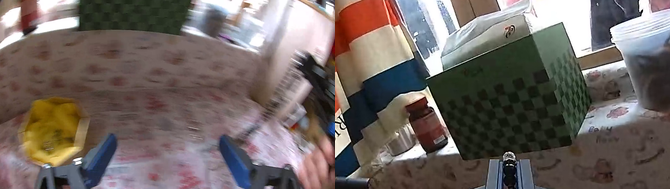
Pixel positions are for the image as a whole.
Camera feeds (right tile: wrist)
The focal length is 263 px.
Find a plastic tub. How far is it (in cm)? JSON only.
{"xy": [654, 58], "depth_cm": 25.7}
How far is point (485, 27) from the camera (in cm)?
33.2
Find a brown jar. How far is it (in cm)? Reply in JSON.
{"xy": [426, 123], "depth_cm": 47.9}
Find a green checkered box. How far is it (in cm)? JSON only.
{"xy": [509, 105], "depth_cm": 30.9}
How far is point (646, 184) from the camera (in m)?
0.28
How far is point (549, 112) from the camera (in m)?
0.29
